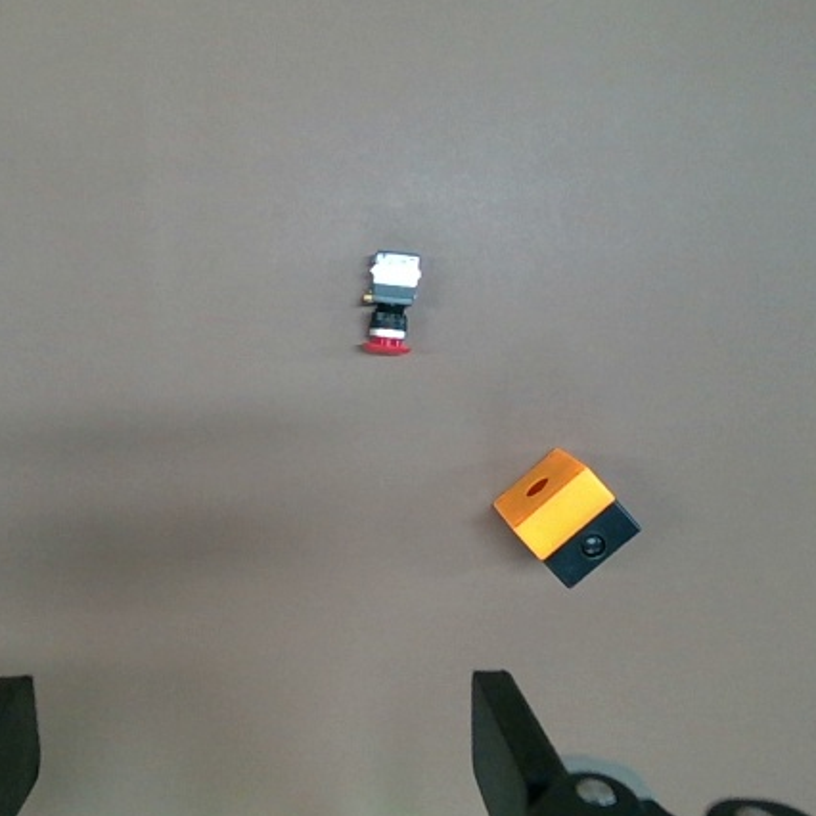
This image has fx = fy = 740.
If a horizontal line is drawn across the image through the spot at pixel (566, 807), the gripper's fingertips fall above it.
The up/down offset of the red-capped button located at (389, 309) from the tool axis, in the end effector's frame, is 9.5 cm up.
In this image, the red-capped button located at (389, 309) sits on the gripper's right.
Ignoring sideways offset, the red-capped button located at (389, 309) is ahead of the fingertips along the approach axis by 42.8 cm.
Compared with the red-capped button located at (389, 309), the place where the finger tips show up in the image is lower.
